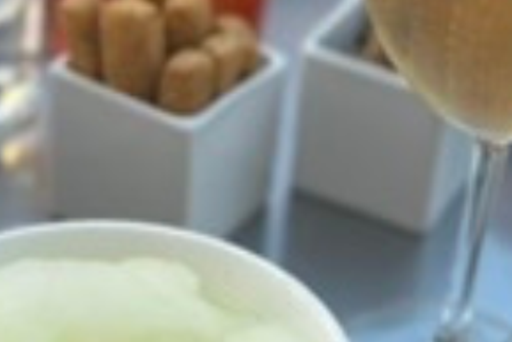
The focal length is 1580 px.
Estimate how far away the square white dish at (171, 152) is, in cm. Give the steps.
Edge pixels: (42, 141), (273, 141)
Physical size ≈ 9.6 cm
Size in the image = 273 - 42 = 231 px
Depth = focal length * physical size / size in the image = 1580 * 9.6 / 231 = 65.7 cm
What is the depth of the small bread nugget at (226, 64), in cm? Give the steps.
Edge pixels: (219, 32), (219, 96)
Physical size ≈ 2.6 cm
Size in the image = 96 - 32 = 64 px
Depth = focal length * physical size / size in the image = 1580 * 2.6 / 64 = 64.2 cm
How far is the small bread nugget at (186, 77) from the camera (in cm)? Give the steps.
Edge pixels: (186, 47), (186, 115)
Physical size ≈ 2.7 cm
Size in the image = 115 - 47 = 68 px
Depth = focal length * physical size / size in the image = 1580 * 2.7 / 68 = 62.7 cm
